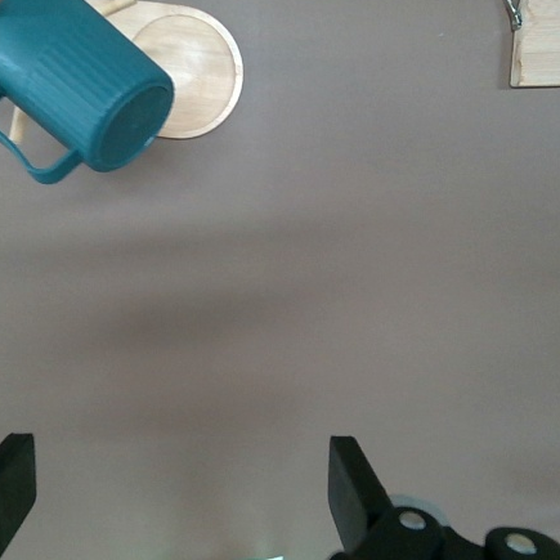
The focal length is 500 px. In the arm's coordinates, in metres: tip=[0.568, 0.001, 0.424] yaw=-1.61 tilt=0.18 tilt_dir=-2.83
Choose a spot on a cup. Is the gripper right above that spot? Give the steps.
Cup: at (50, 57)
Where the gripper would land: (183, 214)
Error right in the image ≈ -0.073 m
Error up in the image ≈ 0.142 m
Image right, in the arm's axes = (cos(yaw), sin(yaw)) = (cos(-1.61), sin(-1.61)) = (-0.039, -0.999)
Image up, in the arm's axes = (-sin(yaw), cos(yaw)) = (0.999, -0.039)
Move = error right * image right + error up * image up = -0.073 * (-0.039, -0.999) + 0.142 * (0.999, -0.039) = (0.145, 0.067) m
New position = tip + move = (0.568, 0.001) + (0.145, 0.067) = (0.713, 0.068) m
Distance to move = sqrt(0.145^2 + 0.067^2) = 0.160 m
Lined up (within 0.02 m)? 0.160 >= 0.02, so no
